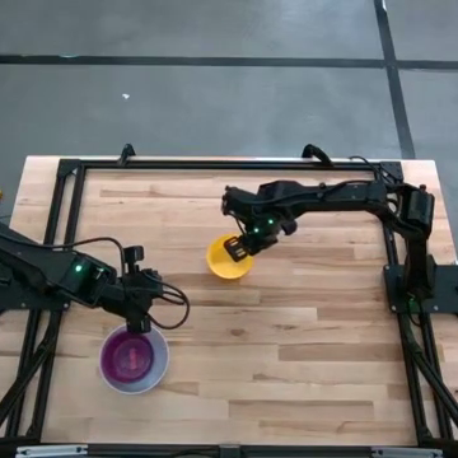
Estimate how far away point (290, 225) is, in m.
0.99
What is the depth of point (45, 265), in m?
0.69
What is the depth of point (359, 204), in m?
0.72
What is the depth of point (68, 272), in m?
0.69
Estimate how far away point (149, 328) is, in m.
0.82
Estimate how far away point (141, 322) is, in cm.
81.9
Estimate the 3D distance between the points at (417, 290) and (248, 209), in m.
0.43
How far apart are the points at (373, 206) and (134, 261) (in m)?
0.48
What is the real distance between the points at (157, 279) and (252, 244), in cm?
26.3
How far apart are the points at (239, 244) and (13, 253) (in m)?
0.47
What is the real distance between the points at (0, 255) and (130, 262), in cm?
25.7
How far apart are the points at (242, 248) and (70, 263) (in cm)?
38.5
